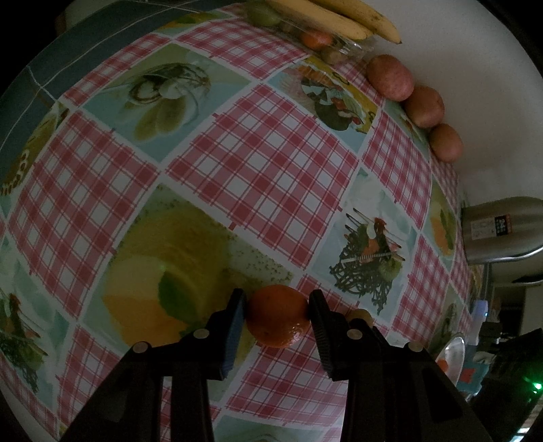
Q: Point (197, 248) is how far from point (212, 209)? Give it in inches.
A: 1.1 in
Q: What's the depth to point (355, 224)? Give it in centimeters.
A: 17.6 cm
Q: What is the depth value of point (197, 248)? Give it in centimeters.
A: 12.7 cm
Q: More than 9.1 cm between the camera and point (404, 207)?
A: yes
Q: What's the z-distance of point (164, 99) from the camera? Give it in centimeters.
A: 12.5 cm
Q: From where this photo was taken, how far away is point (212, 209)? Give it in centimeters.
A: 13.3 cm
